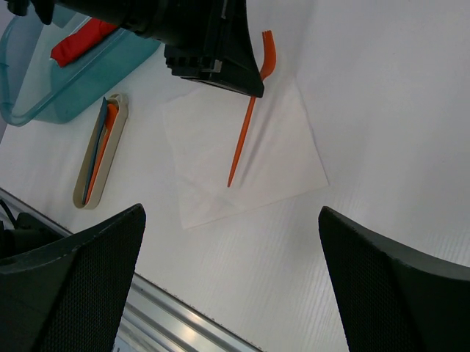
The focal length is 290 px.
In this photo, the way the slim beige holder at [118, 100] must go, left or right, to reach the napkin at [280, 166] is right.
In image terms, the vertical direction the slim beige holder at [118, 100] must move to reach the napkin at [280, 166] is down.
